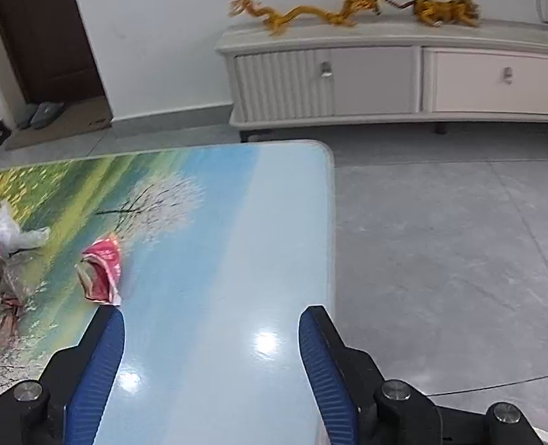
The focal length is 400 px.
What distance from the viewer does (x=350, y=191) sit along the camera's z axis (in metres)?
1.171

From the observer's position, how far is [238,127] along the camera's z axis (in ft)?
4.248

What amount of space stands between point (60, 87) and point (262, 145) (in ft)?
7.468

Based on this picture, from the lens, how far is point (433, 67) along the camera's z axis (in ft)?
3.687

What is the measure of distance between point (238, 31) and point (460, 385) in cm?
123.8

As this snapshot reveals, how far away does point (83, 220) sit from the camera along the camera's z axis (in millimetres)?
406

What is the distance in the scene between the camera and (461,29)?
1.117 m

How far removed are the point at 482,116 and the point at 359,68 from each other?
18.87 inches

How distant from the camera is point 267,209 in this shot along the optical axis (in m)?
0.383

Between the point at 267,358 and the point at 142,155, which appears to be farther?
the point at 142,155

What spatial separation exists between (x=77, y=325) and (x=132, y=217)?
0.142 meters

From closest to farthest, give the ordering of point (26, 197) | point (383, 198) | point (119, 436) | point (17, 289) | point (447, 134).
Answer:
1. point (119, 436)
2. point (17, 289)
3. point (26, 197)
4. point (383, 198)
5. point (447, 134)

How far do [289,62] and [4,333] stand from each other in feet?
3.550

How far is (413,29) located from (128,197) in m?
1.102

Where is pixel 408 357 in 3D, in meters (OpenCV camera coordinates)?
(0.277, 0.268, 0.732)

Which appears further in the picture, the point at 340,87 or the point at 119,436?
the point at 340,87

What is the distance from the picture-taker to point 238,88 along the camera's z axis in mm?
1209

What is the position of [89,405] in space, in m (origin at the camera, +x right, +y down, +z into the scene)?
(-0.040, 0.042, 0.075)

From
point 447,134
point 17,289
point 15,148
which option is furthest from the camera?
point 15,148

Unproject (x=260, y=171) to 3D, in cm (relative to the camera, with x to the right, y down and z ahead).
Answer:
(-1.4, -5.6, 43.6)

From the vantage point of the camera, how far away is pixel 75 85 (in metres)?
2.139

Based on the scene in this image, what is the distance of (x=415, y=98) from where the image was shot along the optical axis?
1.200 metres

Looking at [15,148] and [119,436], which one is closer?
[119,436]
